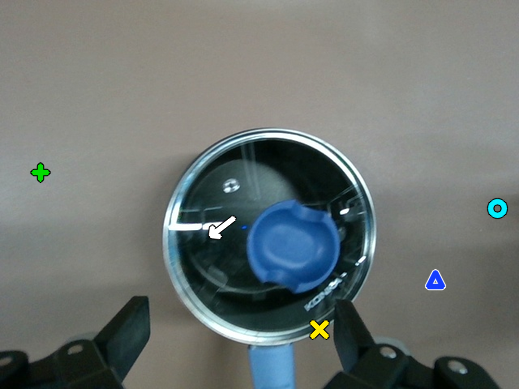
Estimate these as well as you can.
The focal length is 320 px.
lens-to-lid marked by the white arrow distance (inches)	11.9
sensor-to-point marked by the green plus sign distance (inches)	11.5
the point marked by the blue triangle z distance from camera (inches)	14.8
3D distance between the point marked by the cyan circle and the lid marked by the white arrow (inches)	14.1
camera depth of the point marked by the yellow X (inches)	10.0
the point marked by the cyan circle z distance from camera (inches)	15.5
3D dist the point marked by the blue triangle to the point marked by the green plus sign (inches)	17.5
